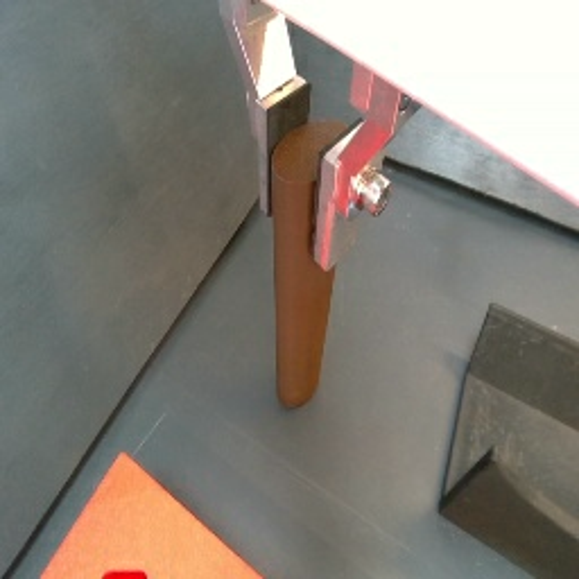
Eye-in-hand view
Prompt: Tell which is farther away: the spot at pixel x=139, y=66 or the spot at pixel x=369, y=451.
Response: the spot at pixel x=139, y=66

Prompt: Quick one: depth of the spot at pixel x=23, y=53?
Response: 8.8 in

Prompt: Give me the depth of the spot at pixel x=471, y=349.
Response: 10.4 in

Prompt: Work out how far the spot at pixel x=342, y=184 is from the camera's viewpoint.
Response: 4.4 in

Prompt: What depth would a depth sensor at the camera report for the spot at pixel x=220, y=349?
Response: 10.7 in

